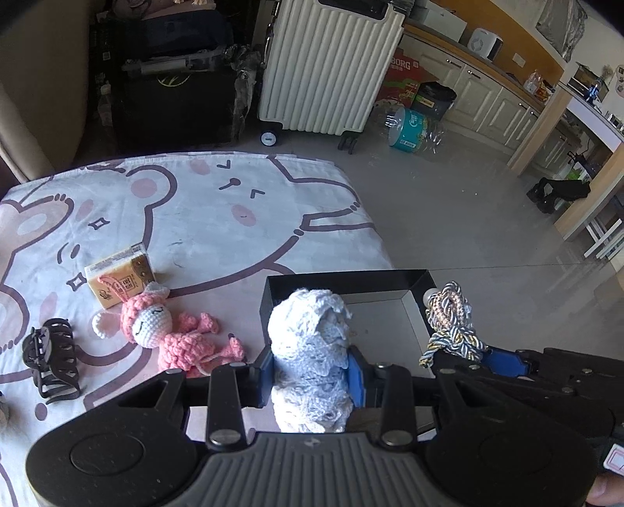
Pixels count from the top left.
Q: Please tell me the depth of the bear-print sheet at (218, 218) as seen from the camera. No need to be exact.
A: 39 centimetres
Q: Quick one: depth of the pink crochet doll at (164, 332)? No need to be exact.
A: 25 centimetres
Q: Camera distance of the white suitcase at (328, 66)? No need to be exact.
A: 65 centimetres
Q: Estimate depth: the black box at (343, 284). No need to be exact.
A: 32 centimetres
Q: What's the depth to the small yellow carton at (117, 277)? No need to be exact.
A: 26 centimetres
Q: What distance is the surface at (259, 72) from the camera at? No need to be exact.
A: 69 centimetres
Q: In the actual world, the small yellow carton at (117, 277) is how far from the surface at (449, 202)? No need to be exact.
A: 100 centimetres
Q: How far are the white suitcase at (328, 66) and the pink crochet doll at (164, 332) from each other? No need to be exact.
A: 79 centimetres
